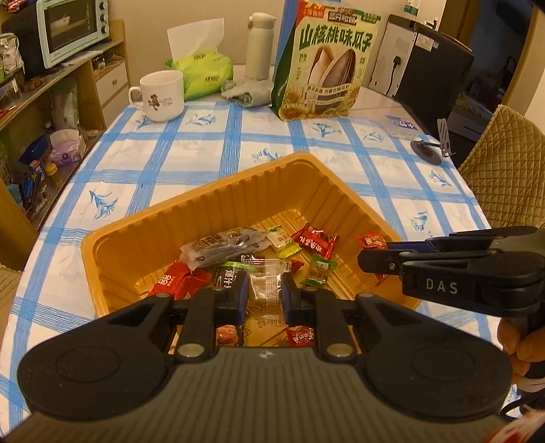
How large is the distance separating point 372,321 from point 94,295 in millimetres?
192

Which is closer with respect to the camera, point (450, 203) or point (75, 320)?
point (75, 320)

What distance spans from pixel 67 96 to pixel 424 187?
1242mm

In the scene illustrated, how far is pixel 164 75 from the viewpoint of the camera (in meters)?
0.413

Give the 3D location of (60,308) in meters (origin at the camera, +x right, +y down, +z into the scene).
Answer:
(-0.226, 0.102, 0.197)

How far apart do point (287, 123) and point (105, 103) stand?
0.915 metres

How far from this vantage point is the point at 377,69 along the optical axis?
0.949 meters

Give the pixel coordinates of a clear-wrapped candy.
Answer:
[264,283]

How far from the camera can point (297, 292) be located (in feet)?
0.334

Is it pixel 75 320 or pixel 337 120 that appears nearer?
pixel 75 320

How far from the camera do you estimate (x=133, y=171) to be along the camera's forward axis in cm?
34.1

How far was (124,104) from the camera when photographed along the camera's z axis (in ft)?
3.465

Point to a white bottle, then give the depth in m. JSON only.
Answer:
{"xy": [259, 44], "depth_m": 0.534}

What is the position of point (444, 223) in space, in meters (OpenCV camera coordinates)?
(0.298, 0.012, 0.350)

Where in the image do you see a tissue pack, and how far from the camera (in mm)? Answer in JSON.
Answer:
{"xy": [201, 71], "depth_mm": 468}

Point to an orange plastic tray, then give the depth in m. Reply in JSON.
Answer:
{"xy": [136, 235], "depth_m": 0.216}

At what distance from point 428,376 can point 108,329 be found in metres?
0.089

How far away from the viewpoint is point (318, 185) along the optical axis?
289 mm

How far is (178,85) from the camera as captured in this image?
0.396m

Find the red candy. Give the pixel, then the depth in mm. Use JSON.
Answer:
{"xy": [369, 238], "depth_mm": 198}

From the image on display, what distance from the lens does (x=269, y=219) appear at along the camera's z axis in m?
0.311

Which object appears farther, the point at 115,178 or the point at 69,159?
the point at 69,159

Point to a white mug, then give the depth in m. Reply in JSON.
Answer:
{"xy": [160, 95], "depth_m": 0.383}
